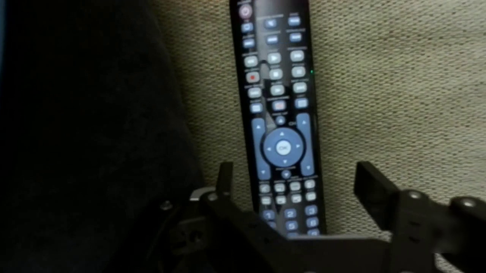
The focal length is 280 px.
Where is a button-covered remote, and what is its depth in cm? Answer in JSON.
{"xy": [270, 22], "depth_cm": 16.6}
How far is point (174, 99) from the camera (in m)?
0.136
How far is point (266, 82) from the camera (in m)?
0.170
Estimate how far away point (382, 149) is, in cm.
19.6
